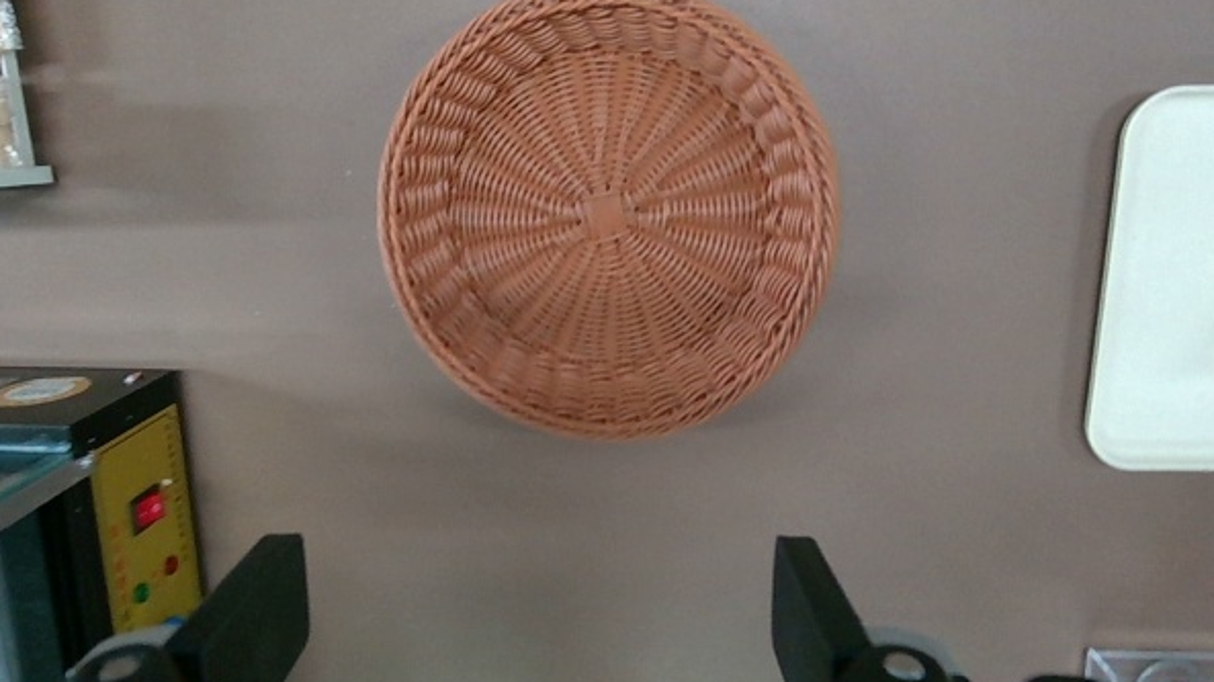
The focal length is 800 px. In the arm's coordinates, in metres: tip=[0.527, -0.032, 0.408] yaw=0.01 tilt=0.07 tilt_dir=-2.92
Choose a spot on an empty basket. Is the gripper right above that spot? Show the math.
Empty basket: pixel (613, 214)
Where the gripper would land: (626, 265)
Gap right in the picture ≈ -0.009 m
Gap up in the picture ≈ 0.035 m
Picture right, in the arm's axes = (cos(yaw), sin(yaw)) = (cos(0.01), sin(0.01)) = (1.000, 0.010)
Picture up, in the arm's axes = (-sin(yaw), cos(yaw)) = (-0.010, 1.000)
Move = gap right · picture right + gap up · picture up = -0.009 · (1.000, 0.010) + 0.035 · (-0.010, 1.000) = (-0.009, 0.035) m
Goal = tip + move = (0.527, -0.032) + (-0.009, 0.035) = (0.518, 0.003) m
Distance to move = √((-0.009)² + 0.035²) = 0.036 m
Lined up (within 0.02 m)? 0.036 ≥ 0.02, so no
